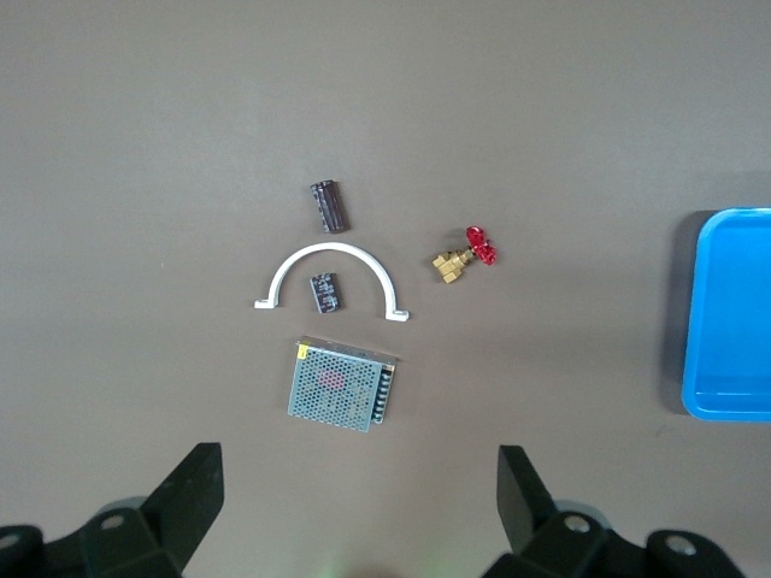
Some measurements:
Query: Lateral offset direction of the red valve relative to the TCP: left or right?
a: left
b: right
Result: b
Query: in the cam frame, jaws up or down toward the red valve
a: up
b: down
Result: a
Query: After a 90 cm push forward along its pointing axis, is the end effector still shy of the red valve?
a: Yes
b: No
Result: b
